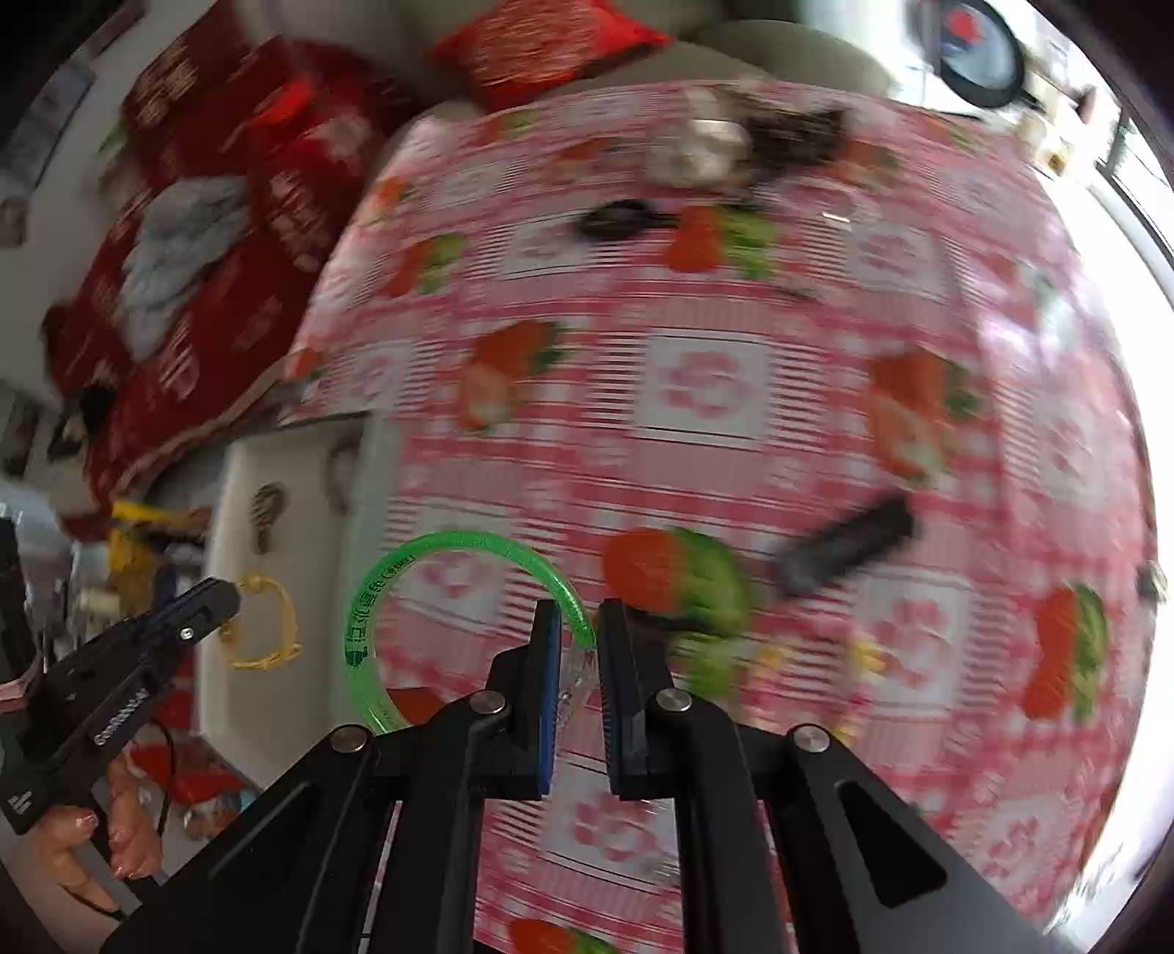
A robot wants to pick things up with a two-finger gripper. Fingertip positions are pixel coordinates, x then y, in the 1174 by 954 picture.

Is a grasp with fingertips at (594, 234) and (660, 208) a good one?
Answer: No

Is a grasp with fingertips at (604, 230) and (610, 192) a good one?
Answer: No

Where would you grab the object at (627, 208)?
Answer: [[572, 248], [666, 197]]

